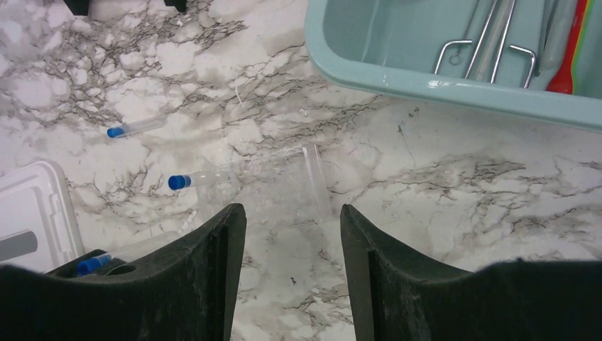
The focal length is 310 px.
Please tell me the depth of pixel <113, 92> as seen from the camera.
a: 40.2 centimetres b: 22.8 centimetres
a: 40.2 centimetres
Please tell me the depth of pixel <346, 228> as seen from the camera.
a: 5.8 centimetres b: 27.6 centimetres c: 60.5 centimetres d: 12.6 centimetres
d: 12.6 centimetres
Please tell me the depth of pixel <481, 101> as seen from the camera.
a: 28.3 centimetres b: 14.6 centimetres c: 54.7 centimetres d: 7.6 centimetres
b: 14.6 centimetres
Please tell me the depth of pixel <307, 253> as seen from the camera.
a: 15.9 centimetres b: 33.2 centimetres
b: 33.2 centimetres
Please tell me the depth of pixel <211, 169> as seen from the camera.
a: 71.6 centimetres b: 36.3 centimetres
b: 36.3 centimetres
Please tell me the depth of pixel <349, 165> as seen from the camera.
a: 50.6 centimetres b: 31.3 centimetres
b: 31.3 centimetres
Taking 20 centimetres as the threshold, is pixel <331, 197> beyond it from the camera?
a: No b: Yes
b: Yes
